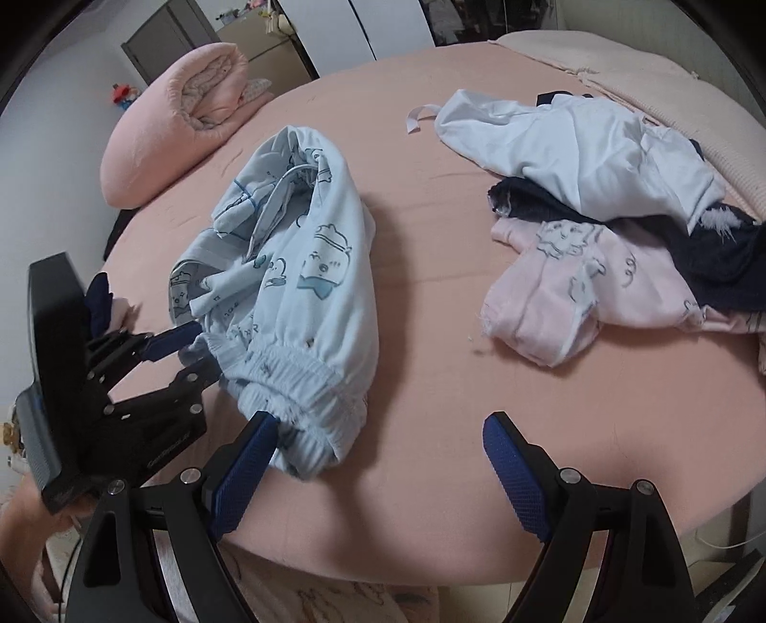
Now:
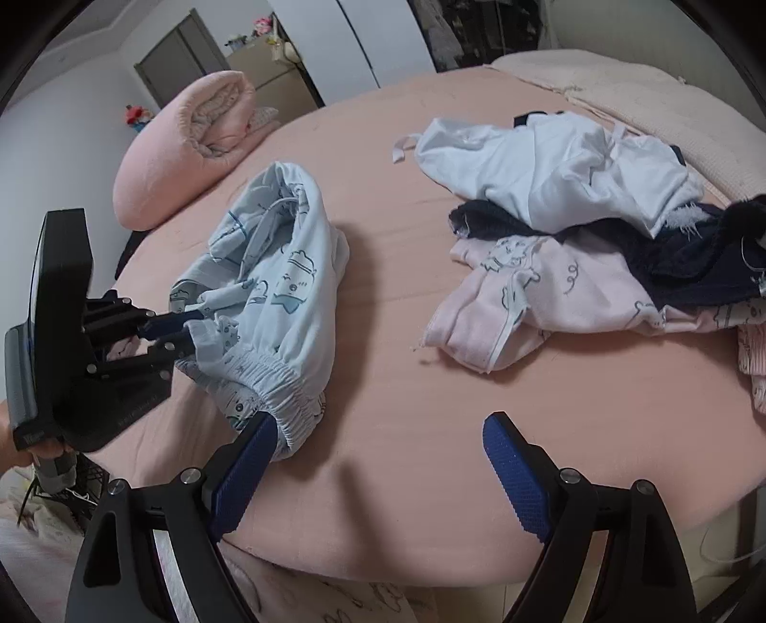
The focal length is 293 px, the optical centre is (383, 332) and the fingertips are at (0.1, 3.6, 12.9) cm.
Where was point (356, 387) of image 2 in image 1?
[398, 382]
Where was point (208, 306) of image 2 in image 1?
[218, 295]
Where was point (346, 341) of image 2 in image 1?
[383, 328]
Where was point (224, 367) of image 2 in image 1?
[244, 366]
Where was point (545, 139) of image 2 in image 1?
[586, 123]
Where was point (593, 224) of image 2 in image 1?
[645, 218]
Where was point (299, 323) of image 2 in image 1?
[337, 312]
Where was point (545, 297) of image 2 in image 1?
[608, 289]
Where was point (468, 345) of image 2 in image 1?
[537, 338]
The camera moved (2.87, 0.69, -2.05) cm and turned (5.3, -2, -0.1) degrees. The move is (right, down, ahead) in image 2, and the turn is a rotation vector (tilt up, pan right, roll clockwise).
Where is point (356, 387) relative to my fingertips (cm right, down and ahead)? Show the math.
Same point in image 1: (398, 382)
Lens distortion: small
Corrected for the turn = (398, 382) rotated by (-5.3, 2, 0.1) degrees = (409, 411)
Disparity in x = 409 - 356 = 53 px
Pixels from centre = 409 - 383 = 26 px
Depth = (focal length · move right - pixels from centre · move ahead) / disparity = (293 · 2.87 - 26 · (-2.05)) / 53 = (840.91 - (-53.3)) / 53 = 894.21 / 53 = 16.9 cm
Right of the camera = (x - centre x) · depth / focal length = (356 - 383) · 16.9 / 293 = -1.6 cm
Down from the camera = (y - centre y) · depth / focal length = (387 - 332) · 16.9 / 293 = 3.2 cm
Offset = (right, down, depth) - fingertips = (-1.6, 3.2, 16.9) - (0.1, 3.6, 12.9) = (-1.7, -0.4, 4.0) cm
Between the fingers? no
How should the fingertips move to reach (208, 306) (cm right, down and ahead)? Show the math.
Same point in image 1: (218, 295)
Lens distortion: too large to triangulate
Estimated depth ≈ 21.6 cm
Right of the camera ≈ -14.8 cm
Down from the camera ≈ -2.1 cm
Offset = (right, down, depth) - fingertips = (-14.8, -2.1, 21.6) - (0.1, 3.6, 12.9) = (-14.9, -5.7, 8.7) cm
Between the fingers? no
